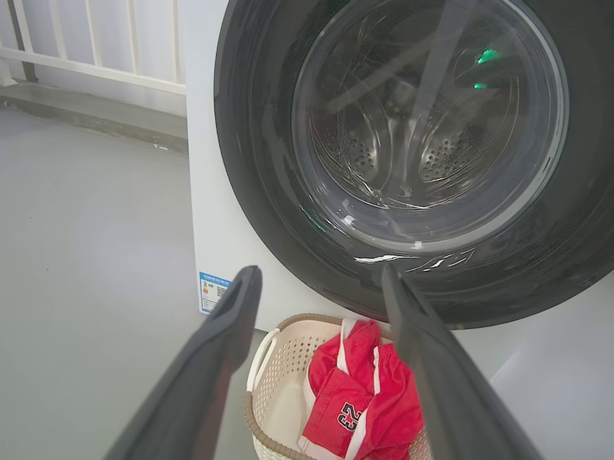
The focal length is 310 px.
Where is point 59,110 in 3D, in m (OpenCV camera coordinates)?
(-1.018, -0.492, 1.279)

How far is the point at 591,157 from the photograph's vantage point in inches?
12.30

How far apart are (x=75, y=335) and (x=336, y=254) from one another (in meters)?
0.548

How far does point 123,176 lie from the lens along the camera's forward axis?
1131mm

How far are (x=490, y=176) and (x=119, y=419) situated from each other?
0.671m

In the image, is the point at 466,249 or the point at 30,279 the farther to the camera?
the point at 30,279

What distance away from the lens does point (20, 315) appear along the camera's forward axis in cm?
64.1

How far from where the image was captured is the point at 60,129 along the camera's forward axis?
128.4 centimetres

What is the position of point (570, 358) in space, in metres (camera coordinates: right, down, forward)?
(0.658, 0.324, 0.740)

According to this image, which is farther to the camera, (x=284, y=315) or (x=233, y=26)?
(x=284, y=315)

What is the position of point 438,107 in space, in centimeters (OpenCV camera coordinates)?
(17.2, -16.1, 39.6)

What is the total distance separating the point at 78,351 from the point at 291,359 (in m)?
0.404

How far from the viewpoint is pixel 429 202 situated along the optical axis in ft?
1.504

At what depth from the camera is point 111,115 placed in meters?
1.260

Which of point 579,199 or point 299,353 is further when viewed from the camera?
point 299,353

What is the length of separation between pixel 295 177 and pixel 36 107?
1.457 metres

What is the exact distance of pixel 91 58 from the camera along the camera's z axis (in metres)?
1.219

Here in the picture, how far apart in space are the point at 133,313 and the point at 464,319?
65.2 cm

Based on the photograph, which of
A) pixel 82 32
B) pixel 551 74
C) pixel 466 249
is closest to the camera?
pixel 551 74

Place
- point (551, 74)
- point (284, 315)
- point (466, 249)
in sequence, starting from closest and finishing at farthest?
point (551, 74) < point (466, 249) < point (284, 315)

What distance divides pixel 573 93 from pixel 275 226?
391 mm

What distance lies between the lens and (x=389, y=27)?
35.8 cm

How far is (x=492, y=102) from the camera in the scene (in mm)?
363
